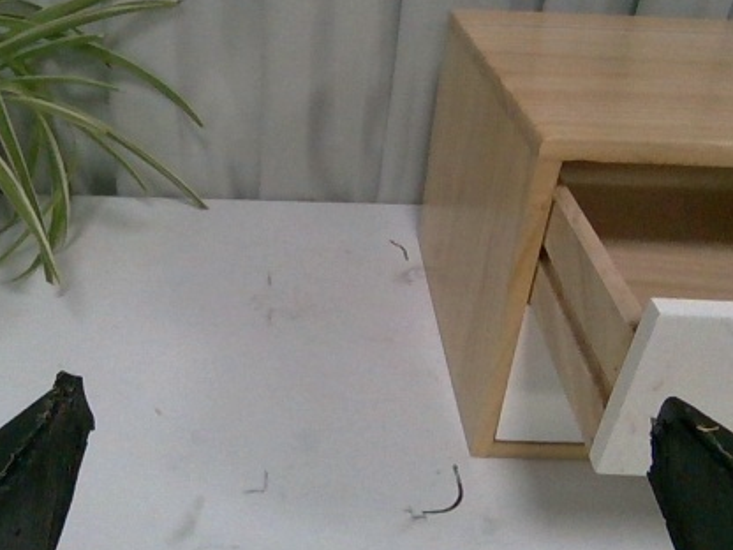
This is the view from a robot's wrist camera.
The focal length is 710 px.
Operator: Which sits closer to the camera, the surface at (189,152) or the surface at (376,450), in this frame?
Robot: surface at (376,450)
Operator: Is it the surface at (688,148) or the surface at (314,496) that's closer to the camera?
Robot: surface at (688,148)
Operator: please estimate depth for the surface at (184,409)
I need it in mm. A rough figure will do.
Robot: 451
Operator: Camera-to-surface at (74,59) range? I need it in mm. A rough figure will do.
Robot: 583
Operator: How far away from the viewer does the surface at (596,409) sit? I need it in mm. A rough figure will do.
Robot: 287
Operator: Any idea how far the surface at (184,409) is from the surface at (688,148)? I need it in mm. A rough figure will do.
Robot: 324
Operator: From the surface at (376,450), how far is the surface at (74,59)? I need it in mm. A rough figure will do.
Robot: 418
